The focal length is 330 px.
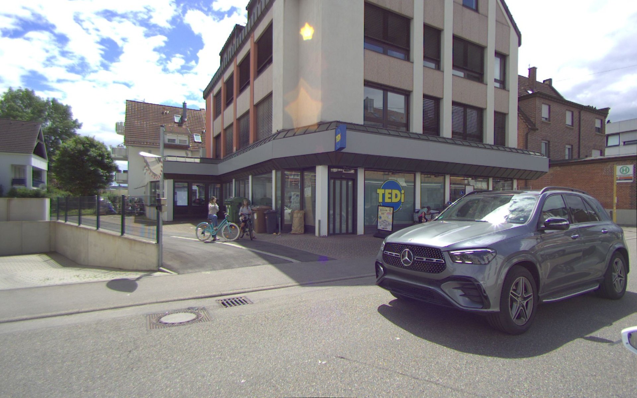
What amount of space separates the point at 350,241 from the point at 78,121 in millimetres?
69807

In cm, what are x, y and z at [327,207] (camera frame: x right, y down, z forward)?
(26, 22, 1233)

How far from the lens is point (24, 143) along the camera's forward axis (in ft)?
132

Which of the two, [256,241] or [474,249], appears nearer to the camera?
[474,249]

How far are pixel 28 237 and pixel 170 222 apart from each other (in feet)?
19.7

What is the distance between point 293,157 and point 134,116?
107 ft

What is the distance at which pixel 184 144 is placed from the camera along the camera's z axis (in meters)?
36.9

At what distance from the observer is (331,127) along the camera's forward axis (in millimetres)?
11030

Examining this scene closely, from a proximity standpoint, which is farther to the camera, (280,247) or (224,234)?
(224,234)

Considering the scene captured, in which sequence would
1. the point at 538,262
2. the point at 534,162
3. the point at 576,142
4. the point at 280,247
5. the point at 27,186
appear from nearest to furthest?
the point at 538,262 < the point at 280,247 < the point at 534,162 < the point at 576,142 < the point at 27,186

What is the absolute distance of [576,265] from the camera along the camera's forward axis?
4.70 m

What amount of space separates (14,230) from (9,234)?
0.75 feet

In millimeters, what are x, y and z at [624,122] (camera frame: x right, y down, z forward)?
(43157, -10754, 46379)

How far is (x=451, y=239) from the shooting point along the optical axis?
4559 millimetres

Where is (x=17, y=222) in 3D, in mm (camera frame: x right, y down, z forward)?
(-13789, 933, 14864)

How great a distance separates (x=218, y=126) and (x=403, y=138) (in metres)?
14.5

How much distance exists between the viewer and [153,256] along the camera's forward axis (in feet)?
24.4

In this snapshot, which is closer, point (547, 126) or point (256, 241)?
point (256, 241)

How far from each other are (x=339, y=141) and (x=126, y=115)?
116 feet

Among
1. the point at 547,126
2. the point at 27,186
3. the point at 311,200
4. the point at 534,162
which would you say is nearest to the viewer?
the point at 311,200

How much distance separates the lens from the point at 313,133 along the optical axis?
1144cm

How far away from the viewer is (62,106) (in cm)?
5796

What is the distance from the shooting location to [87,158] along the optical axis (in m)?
40.7
